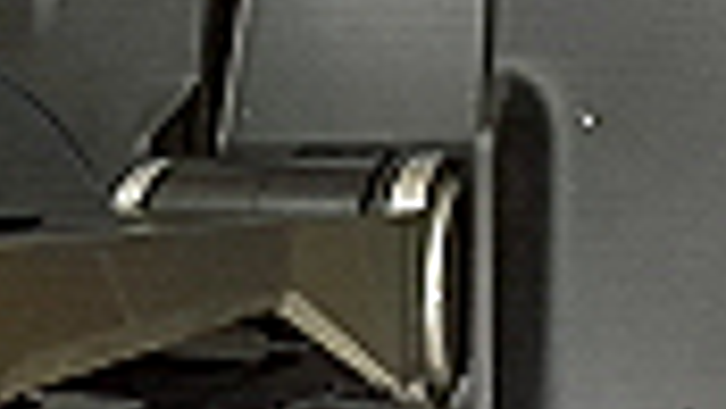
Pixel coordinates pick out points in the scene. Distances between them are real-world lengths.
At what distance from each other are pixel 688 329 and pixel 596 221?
6.9 cm

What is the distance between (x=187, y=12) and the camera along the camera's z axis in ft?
1.624

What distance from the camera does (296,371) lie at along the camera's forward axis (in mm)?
274

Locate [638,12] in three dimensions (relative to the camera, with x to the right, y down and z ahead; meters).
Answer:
(0.142, -0.099, 0.381)

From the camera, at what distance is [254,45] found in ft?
1.650

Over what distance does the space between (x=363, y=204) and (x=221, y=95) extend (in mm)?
197

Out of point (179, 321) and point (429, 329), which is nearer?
point (179, 321)

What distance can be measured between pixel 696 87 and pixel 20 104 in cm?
43.9

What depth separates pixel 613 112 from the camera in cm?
37.9

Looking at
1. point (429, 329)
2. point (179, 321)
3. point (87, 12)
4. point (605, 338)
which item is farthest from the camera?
point (87, 12)

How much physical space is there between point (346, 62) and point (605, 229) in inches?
7.76

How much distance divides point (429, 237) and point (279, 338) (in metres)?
0.085

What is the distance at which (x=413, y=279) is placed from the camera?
12.73 inches

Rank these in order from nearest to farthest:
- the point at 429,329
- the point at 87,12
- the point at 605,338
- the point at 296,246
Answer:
the point at 296,246
the point at 429,329
the point at 605,338
the point at 87,12

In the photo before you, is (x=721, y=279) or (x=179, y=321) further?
(x=721, y=279)

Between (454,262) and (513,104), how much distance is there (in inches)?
3.95

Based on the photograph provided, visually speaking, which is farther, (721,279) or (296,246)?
(721,279)

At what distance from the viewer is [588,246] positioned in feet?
1.233

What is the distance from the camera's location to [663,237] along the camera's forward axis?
36.7 cm

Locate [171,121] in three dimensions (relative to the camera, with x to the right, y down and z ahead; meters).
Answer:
(-0.122, -0.054, 0.491)

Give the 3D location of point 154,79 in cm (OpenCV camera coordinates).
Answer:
(-13.6, -8.2, 50.2)

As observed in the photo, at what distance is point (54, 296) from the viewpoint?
0.164 meters

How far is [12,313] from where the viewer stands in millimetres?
155
